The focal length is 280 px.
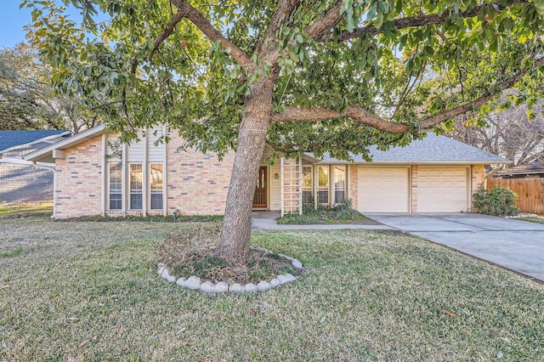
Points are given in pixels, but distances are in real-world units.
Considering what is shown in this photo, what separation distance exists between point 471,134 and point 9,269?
22589mm

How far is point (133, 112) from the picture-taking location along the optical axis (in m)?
4.78

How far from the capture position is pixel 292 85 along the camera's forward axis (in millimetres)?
4844

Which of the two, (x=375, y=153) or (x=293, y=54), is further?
(x=375, y=153)

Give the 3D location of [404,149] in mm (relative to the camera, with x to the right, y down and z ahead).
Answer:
(5853, -1374, 12250)

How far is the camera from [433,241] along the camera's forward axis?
6.45 metres

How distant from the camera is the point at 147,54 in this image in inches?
153

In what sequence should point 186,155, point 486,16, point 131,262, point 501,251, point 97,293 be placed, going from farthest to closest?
point 186,155 → point 501,251 → point 131,262 → point 97,293 → point 486,16

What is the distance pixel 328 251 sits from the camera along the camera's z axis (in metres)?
5.29

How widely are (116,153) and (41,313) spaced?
27.3ft

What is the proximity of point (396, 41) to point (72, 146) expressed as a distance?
37.1 ft

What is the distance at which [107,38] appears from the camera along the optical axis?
520cm

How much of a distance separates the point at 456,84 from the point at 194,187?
339 inches

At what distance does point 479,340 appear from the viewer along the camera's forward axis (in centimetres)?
248

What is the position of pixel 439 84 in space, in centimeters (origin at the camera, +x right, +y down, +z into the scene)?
(353, -203, 581)

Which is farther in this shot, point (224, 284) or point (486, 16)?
point (224, 284)

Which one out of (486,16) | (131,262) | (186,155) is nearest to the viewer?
(486,16)

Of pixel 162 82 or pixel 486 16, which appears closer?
pixel 486 16

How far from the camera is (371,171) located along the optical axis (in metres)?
12.1

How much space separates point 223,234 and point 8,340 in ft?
7.60

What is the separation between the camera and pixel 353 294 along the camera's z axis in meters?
3.37

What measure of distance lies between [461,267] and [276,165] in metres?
8.52

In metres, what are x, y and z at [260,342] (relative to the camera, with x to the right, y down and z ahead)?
(-0.10, 1.41, 2.42)
